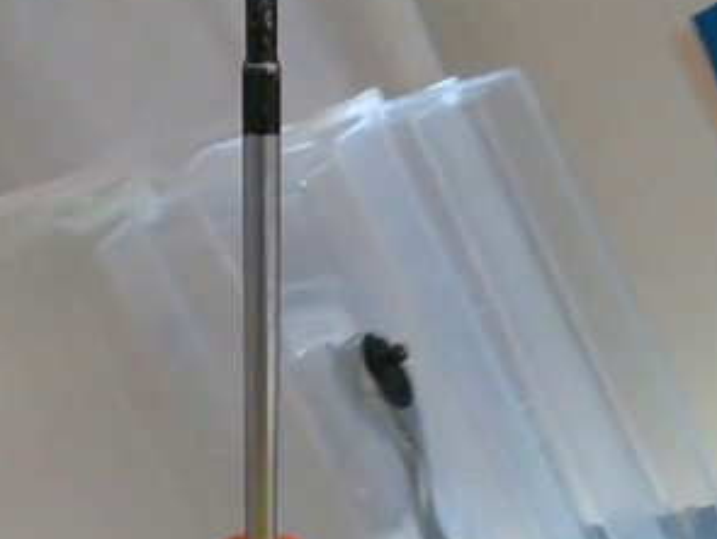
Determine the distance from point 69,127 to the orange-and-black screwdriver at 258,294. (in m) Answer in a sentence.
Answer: Measured in 3D, the distance from point 69,127 to the orange-and-black screwdriver at 258,294 is 0.329 m.
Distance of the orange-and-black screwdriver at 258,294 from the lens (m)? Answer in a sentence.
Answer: In this image, the depth of the orange-and-black screwdriver at 258,294 is roughly 0.082 m.
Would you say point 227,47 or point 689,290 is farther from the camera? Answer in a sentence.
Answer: In terms of distance to the camera, between point 227,47 and point 689,290 the larger belongs to point 689,290.
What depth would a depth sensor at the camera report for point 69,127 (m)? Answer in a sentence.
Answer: As far as I can tell, point 69,127 is 0.387 m from the camera.
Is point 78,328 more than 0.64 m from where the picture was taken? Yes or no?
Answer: No
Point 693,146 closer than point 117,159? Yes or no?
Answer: No
